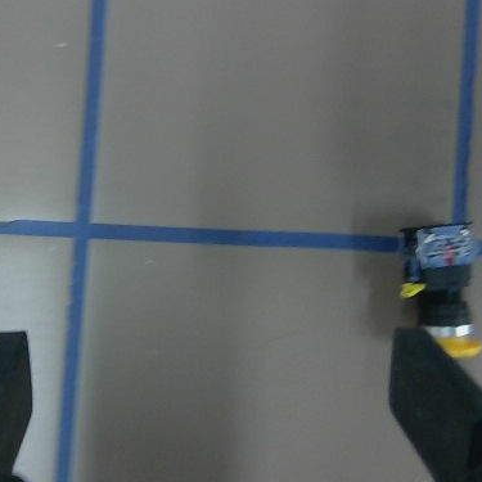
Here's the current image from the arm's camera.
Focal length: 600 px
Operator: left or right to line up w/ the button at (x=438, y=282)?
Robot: Right.
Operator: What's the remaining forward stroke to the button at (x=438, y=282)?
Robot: Roughly 19.6 centimeters.
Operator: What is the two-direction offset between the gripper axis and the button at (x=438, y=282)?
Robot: Right 14.7 centimeters, down 4.9 centimeters.
